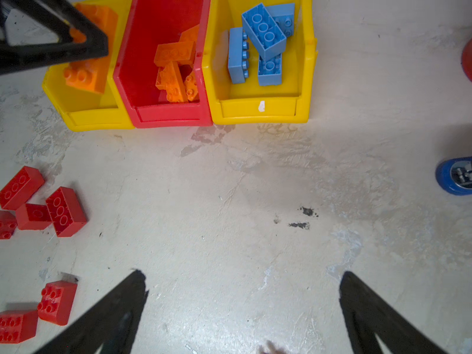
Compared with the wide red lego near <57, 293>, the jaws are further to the right in the image.
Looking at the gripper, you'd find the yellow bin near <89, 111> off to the left in this shot.
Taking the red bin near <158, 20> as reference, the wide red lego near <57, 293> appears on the left side in the photo.
